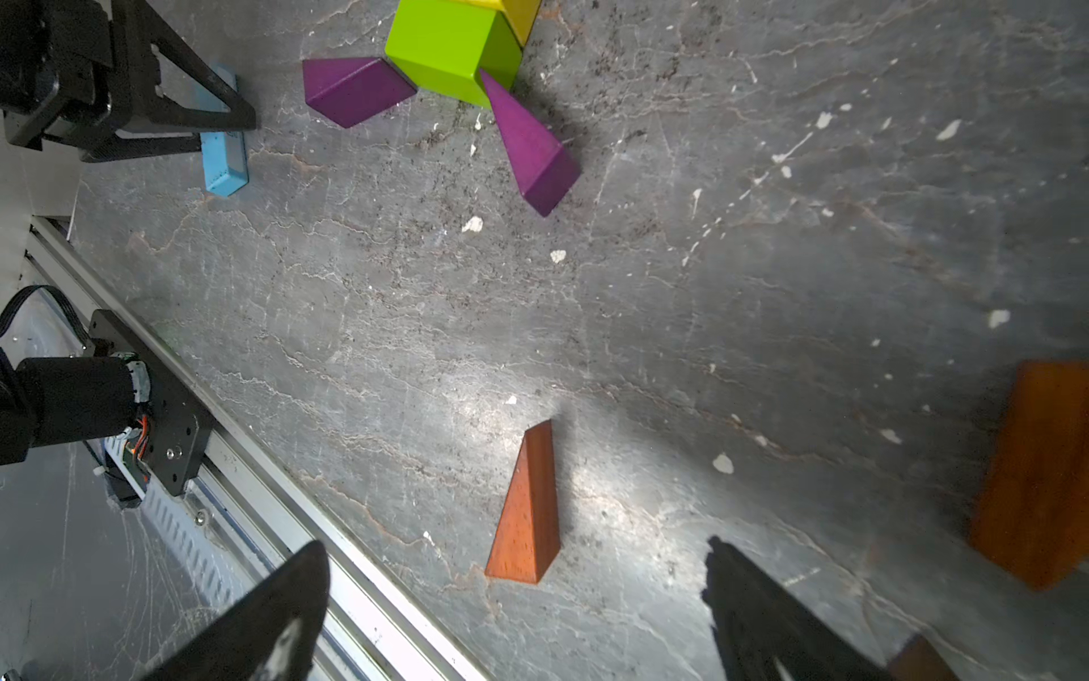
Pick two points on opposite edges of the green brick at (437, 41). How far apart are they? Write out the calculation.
Physical span ≈ 6.7 cm
Opposite edges: (392, 27), (517, 68)
Span in pixels = sqrt((517 - 392)^2 + (68 - 27)^2) = 132 px
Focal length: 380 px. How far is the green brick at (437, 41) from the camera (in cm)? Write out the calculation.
Depth = focal length * physical span / span in pixels = 380 * 6.7 / 132 = 19.3 cm
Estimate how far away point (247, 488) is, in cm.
27.8
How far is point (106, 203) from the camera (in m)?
0.37
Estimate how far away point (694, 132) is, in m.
0.16
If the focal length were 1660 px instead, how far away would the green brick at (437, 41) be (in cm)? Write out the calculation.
Depth = focal length * physical span / span in pixels = 1660 * 6.7 / 132 = 84.3 cm
